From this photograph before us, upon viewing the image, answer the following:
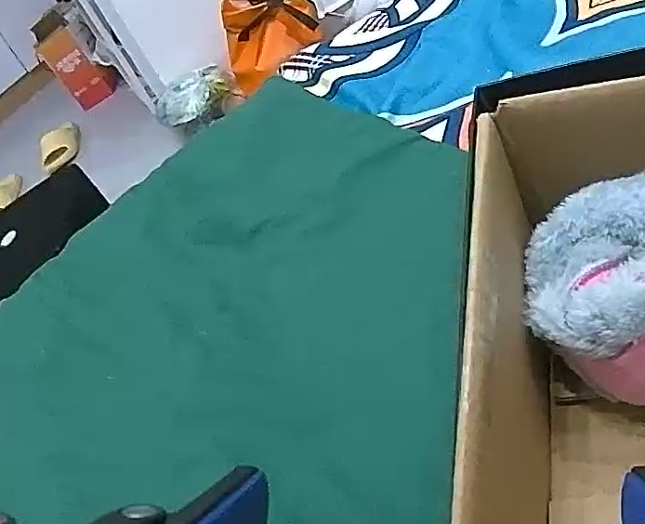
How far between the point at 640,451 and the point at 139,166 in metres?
1.457

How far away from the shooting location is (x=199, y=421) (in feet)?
1.172

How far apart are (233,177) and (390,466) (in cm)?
27.1

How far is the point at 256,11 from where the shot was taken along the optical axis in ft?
4.180

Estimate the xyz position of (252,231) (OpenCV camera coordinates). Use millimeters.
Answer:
(-45, -19, 443)

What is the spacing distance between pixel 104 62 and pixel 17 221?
832mm

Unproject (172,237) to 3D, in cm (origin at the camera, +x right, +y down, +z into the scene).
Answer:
(-10.6, -1.8, 48.1)

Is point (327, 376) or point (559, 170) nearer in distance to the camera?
point (559, 170)

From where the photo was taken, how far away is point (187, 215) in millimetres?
492

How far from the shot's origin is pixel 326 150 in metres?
0.463

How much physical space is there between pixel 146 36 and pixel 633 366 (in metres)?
1.352

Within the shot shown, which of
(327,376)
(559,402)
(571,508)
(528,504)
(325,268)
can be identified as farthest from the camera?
(325,268)

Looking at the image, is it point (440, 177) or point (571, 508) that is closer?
point (571, 508)

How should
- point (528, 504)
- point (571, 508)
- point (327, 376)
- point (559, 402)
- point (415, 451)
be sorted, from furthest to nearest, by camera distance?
point (327, 376) → point (415, 451) → point (559, 402) → point (571, 508) → point (528, 504)

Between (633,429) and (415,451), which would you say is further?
(415,451)

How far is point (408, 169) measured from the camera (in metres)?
0.412

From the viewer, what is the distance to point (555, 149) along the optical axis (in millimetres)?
249

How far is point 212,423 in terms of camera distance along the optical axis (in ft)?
1.157

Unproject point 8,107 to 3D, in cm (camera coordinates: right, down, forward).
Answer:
(-117.7, -57.6, 233.8)

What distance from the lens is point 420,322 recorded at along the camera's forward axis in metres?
0.333

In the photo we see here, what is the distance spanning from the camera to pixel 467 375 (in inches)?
6.89

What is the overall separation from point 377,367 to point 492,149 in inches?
5.16

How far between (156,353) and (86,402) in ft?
0.188
